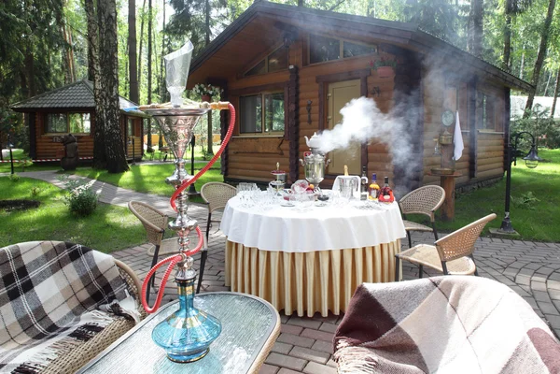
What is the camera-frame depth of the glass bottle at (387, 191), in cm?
362.3
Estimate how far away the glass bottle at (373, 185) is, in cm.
377.0
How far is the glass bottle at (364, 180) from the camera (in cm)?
388.7
